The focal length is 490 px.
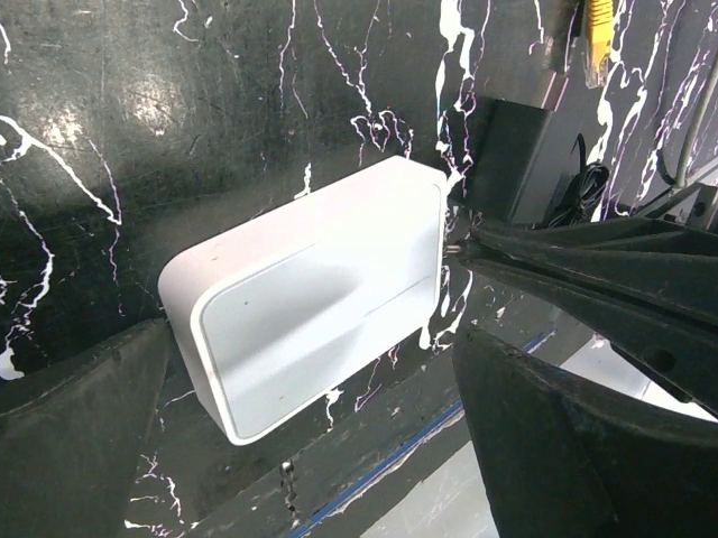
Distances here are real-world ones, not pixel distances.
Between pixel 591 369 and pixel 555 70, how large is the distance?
15.26 inches

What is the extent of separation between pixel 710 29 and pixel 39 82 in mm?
416

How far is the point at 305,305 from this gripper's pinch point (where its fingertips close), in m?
0.008

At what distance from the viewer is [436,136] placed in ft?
0.652

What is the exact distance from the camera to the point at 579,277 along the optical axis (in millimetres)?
182

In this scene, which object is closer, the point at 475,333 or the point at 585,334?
the point at 475,333

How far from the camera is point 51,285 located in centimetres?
11.7

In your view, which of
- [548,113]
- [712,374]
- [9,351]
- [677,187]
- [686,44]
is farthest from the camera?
[677,187]

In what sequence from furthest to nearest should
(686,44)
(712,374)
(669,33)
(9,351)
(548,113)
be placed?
(686,44) → (669,33) → (548,113) → (712,374) → (9,351)

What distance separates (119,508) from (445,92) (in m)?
0.175

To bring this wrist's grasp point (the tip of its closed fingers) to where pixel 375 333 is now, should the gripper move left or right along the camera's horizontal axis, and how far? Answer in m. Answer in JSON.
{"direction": "right", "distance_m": 0.022}

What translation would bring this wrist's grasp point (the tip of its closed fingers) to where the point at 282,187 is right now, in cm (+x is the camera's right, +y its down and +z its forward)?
(-0.9, -4.5, 0.7)

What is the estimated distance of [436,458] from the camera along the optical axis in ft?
1.153

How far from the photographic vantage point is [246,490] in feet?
0.706

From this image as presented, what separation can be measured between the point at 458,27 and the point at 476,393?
0.431ft

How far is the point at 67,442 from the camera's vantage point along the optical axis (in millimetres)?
86

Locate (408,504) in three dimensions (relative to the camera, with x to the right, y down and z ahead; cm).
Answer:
(3.6, 17.2, 35.4)

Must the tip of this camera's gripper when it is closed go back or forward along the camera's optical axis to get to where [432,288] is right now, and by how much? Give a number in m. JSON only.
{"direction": "forward", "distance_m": 0.050}

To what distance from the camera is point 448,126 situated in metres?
0.201

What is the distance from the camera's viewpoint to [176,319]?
0.134 metres

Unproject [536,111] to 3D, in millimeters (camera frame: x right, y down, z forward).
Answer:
(72, -64, 203)

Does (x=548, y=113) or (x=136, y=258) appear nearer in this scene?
(x=136, y=258)

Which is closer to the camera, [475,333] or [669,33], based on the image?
[475,333]

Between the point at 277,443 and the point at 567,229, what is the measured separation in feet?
0.511

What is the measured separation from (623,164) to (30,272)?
0.361 meters

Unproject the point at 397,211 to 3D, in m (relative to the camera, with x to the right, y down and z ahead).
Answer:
(0.012, -0.019, 0.160)

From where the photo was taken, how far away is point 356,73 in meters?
0.157
